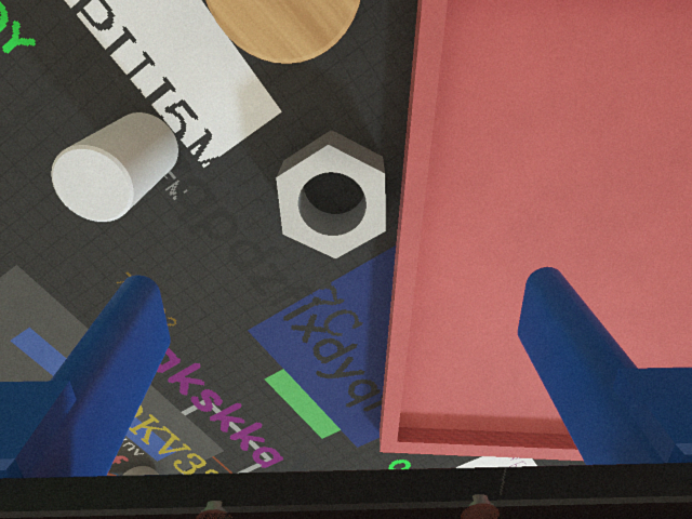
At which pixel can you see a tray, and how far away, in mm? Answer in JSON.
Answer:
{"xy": [530, 193], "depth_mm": 196}

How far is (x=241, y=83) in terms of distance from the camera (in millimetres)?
182

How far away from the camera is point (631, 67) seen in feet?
0.568

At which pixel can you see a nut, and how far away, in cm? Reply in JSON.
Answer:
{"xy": [323, 224], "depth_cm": 19.5}

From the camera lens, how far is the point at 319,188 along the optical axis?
201mm

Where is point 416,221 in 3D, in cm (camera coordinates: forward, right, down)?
(19.2, 2.7, -1.5)

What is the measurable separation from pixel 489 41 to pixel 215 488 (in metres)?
0.162

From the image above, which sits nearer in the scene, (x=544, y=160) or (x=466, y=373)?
(x=544, y=160)

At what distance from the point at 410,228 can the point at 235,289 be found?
8.4 centimetres

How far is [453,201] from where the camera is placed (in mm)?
198

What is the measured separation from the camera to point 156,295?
118 mm

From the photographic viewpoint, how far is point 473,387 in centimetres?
24.5

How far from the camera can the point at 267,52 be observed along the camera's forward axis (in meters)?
0.152

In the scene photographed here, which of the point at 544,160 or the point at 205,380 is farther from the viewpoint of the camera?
the point at 205,380

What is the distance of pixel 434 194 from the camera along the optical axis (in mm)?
197

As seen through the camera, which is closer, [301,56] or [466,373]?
[301,56]

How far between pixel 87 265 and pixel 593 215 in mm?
215

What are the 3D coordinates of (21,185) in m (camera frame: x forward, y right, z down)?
(0.203, -0.132, -0.030)

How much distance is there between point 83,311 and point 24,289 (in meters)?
0.027

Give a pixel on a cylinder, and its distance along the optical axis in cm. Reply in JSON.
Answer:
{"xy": [115, 167], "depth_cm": 15.1}
